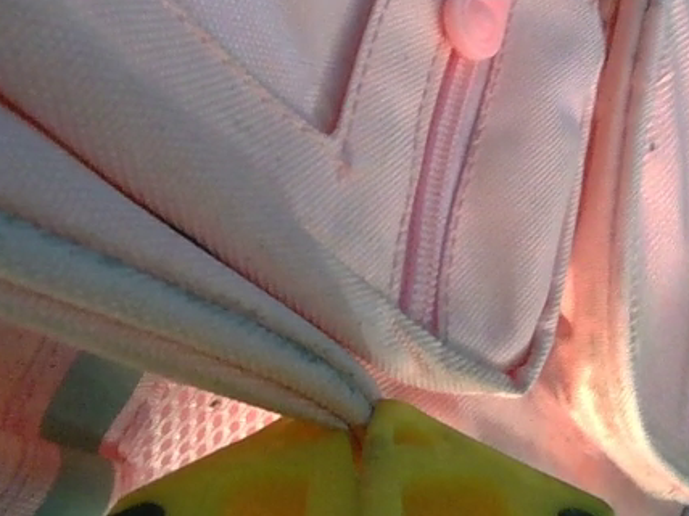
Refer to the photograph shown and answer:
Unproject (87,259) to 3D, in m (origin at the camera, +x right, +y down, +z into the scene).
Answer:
(-0.027, 0.000, 0.067)

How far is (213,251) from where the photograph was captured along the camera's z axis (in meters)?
0.078

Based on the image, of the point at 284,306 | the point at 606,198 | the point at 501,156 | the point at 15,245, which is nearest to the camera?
the point at 15,245

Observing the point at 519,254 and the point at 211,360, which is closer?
the point at 211,360

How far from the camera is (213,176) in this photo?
0.076m

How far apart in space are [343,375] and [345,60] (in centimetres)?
4.6

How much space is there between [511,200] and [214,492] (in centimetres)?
7.4

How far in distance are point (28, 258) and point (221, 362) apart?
0.025 meters

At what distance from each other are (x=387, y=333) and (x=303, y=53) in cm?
4.2

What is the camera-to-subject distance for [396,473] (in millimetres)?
71

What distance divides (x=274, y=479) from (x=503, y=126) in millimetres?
75

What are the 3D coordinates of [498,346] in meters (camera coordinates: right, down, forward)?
(0.028, 0.016, 0.114)

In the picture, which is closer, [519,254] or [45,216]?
[45,216]

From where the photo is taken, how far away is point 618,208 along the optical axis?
0.140 metres

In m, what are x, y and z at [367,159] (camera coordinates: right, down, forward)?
(0.004, -0.015, 0.095)

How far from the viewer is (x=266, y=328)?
0.079 m

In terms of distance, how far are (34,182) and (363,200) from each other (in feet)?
0.153

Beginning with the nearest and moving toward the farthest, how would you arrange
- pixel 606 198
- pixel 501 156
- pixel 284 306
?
pixel 284 306 → pixel 501 156 → pixel 606 198

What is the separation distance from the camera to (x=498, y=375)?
4.47 inches

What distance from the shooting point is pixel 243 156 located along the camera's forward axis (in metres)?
0.079

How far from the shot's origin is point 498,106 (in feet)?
0.374

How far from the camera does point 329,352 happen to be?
0.083 m
